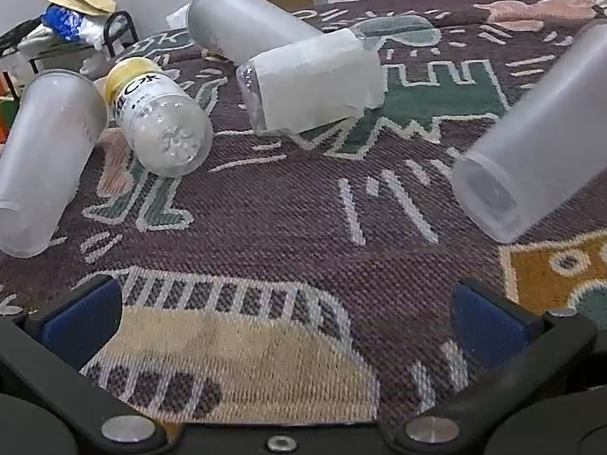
From the white-wrapped bottle at <168, 131>, how far is the patterned cloth at <287, 278>?
A. 6.1 inches B. 3.5 inches
A.
What width must the gripper clear to close on the white-wrapped bottle at <168, 131>?
A. 2.3 inches B. 4.5 inches
A.
How far does the camera sit from the patterned cloth at <287, 278>?
A. 11.2 inches B. 20.5 inches
A.
